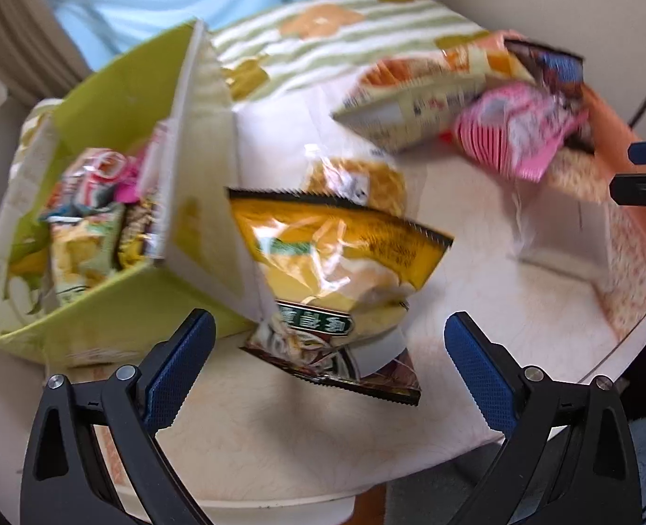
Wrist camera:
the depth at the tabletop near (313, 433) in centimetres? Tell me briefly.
The camera is 18.7 cm from the tabletop near (313, 433).
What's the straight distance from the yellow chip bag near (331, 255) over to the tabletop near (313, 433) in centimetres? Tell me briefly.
Around 14.1 cm, point to point.
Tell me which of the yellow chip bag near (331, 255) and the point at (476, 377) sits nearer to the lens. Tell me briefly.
That's the point at (476, 377).
